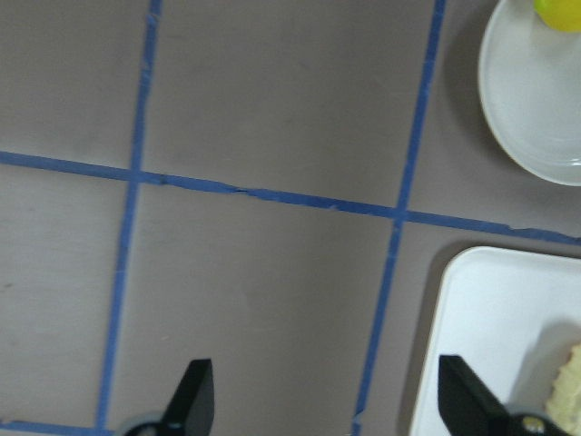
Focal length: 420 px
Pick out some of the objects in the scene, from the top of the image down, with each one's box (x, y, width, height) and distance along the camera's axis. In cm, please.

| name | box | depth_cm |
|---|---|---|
| white round plate | [478, 0, 103, 185] | 37.4 |
| white rectangular tray | [409, 247, 172, 189] | 40.5 |

